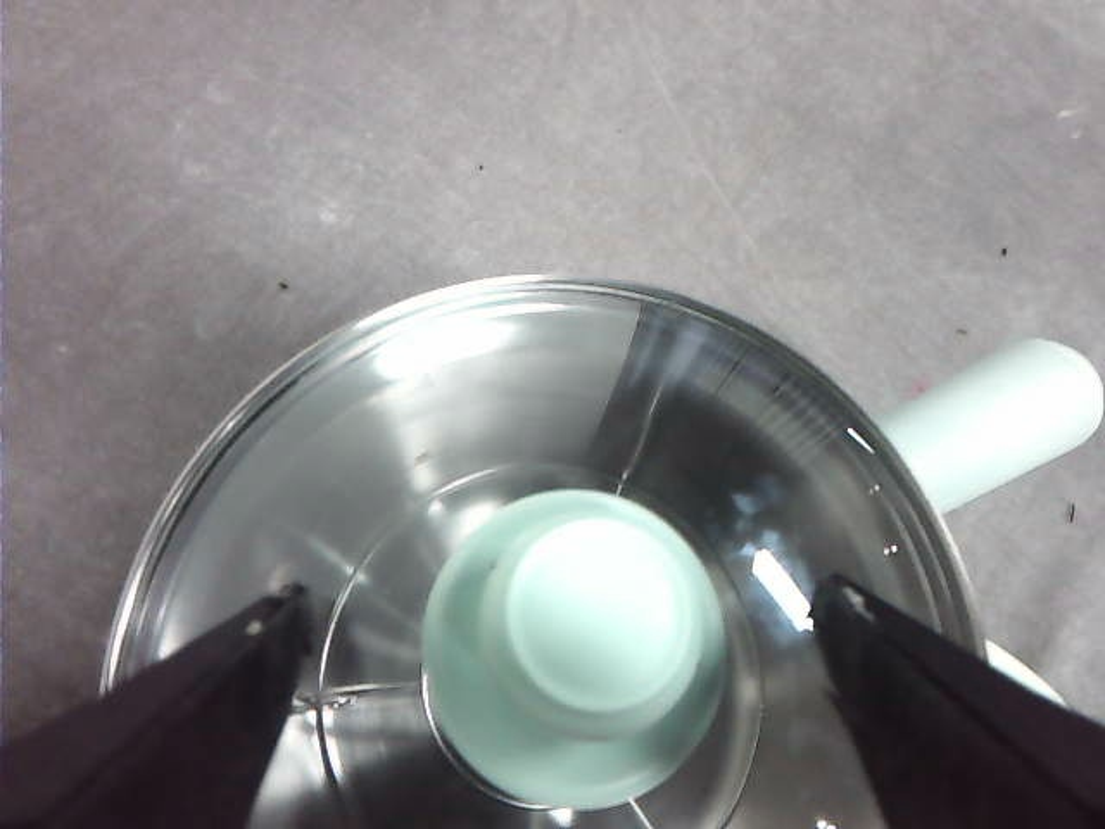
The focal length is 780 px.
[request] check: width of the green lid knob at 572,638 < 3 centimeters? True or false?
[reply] False
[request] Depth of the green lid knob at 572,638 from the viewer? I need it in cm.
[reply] Along the camera's viewing axis, the green lid knob at 572,638 is 10.4 centimeters out.
